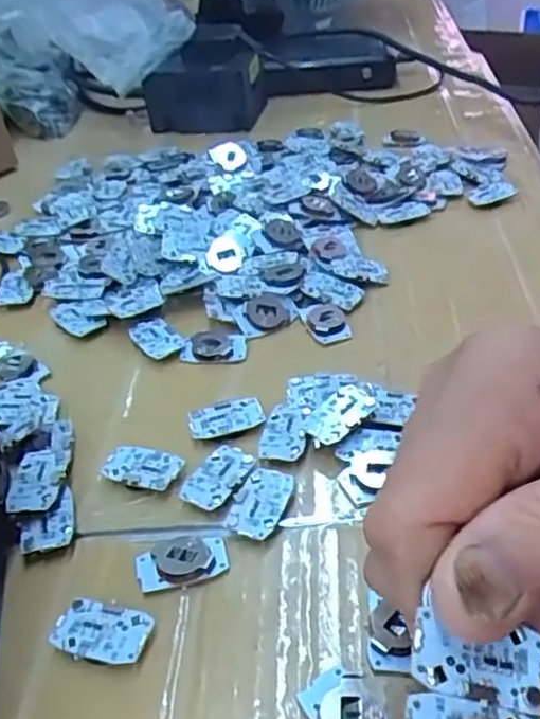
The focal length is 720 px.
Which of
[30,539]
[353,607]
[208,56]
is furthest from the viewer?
[208,56]

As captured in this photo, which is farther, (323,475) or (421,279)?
(421,279)

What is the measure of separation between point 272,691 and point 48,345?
0.207 m

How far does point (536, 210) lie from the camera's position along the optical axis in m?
0.411

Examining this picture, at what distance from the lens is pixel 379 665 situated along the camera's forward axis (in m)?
0.204

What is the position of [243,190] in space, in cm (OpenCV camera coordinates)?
(-1.5, -9.7, 42.5)

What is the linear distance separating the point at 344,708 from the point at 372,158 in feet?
1.172

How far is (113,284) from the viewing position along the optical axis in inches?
14.63

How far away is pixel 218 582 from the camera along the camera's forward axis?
236 mm

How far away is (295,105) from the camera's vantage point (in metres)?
0.586

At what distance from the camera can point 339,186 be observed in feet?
1.373

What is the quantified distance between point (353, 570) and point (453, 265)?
0.199 meters

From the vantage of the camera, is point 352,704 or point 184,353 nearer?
point 352,704

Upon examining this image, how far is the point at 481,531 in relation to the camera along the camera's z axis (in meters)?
0.149

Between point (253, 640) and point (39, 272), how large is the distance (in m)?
0.247

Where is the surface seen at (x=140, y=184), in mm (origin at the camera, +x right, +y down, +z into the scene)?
(-80, -109, 471)

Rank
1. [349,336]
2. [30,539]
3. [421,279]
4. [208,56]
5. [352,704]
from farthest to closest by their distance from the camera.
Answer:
[208,56] > [421,279] > [349,336] > [30,539] > [352,704]

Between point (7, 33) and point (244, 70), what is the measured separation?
17.6cm

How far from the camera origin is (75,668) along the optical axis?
21.5 cm

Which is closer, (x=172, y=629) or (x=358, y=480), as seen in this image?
(x=172, y=629)

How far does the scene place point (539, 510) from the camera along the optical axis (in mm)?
149

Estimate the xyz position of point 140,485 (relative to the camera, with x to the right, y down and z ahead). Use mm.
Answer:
(-48, 47, 269)

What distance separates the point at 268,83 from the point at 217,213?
0.223m
